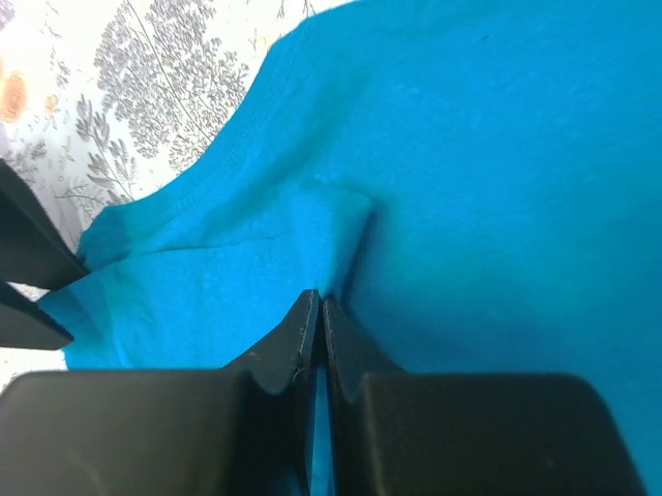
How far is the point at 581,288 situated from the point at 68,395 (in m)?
0.143

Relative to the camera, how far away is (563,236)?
13.4cm

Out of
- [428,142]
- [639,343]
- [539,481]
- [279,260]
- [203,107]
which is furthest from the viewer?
[203,107]

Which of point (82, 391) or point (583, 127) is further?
point (583, 127)

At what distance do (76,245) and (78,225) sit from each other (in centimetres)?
1.3

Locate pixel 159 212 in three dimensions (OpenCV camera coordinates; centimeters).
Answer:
(-8.7, -2.1, 21.7)

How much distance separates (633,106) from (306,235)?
0.121 m

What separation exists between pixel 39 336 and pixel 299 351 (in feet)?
0.561

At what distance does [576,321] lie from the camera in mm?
130

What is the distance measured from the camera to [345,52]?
0.560 feet

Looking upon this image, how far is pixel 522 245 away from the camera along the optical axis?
0.458 feet

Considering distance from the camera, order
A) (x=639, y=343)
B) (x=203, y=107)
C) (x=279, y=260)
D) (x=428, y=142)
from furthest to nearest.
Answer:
1. (x=203, y=107)
2. (x=279, y=260)
3. (x=428, y=142)
4. (x=639, y=343)

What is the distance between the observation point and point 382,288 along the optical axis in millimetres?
160

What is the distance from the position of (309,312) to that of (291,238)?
68mm

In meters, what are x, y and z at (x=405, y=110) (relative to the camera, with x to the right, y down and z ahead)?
(0.033, -0.056, 0.161)

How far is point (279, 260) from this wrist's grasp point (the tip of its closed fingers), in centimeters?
4.0

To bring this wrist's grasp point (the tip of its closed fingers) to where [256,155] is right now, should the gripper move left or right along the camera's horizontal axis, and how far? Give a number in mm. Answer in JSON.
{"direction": "left", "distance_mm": 29}

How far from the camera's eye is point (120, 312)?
22.0 centimetres

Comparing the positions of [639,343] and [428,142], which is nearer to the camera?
[639,343]

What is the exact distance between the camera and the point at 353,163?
170 millimetres

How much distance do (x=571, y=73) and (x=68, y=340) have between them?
0.803 feet

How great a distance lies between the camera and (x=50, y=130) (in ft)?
0.919

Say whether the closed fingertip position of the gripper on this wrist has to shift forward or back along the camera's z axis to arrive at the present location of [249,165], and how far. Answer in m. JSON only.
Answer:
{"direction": "forward", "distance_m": 0.039}

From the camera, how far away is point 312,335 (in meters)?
0.103

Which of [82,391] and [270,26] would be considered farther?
[270,26]

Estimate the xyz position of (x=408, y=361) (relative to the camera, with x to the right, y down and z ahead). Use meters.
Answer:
(0.032, 0.041, 0.154)

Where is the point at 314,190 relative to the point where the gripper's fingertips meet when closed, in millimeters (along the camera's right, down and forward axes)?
(-2, -44, 25)
